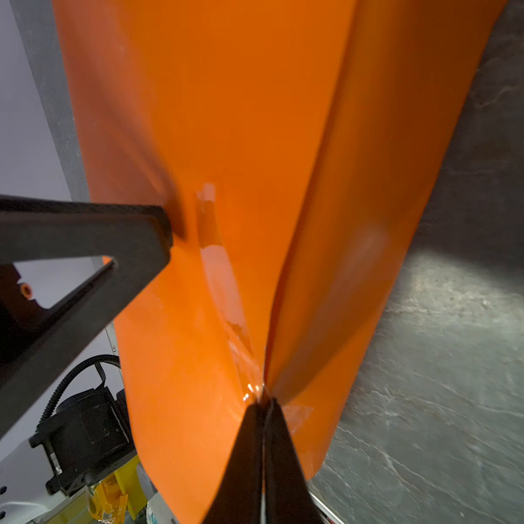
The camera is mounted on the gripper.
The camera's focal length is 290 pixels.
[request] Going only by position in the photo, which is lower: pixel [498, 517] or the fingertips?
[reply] pixel [498, 517]
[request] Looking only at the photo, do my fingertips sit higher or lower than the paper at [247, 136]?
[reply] lower
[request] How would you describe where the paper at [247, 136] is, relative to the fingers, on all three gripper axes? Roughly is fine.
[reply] left by 0 cm; up by 8 cm; forward by 0 cm
